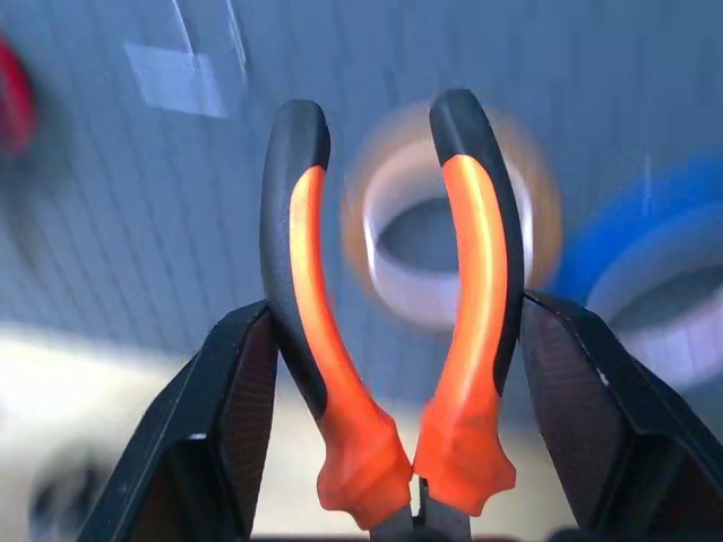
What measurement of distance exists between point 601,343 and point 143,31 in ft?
0.726

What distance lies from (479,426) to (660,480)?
29 millimetres

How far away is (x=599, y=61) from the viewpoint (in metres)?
0.171

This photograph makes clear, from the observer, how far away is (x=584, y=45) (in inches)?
6.65

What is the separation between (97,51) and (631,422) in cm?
25.3

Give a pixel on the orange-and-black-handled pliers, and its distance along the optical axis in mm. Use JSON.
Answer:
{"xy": [475, 260], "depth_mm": 89}

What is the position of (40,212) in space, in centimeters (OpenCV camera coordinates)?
(-20.8, -3.8, 28.4)

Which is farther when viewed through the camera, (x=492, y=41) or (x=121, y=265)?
(x=121, y=265)

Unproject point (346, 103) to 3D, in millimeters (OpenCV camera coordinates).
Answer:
(-7, -75, 200)

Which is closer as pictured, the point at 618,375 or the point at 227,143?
the point at 618,375

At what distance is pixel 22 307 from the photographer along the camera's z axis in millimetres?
359

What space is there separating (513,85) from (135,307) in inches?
11.32

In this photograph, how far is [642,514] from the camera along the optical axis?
65mm

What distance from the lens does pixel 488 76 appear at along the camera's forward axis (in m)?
0.182

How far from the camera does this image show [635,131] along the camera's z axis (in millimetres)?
183

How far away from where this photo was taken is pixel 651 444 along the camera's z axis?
2.40 inches

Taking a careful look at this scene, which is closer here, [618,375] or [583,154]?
[618,375]

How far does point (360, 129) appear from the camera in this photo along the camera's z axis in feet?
0.673
